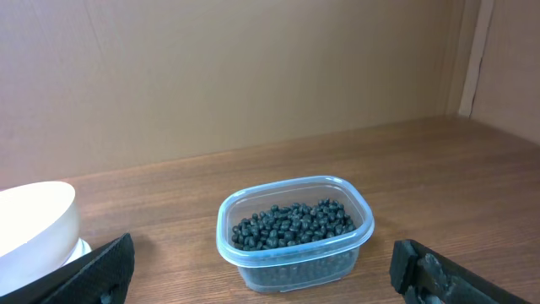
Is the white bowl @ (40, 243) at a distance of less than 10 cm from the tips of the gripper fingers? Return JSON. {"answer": false}
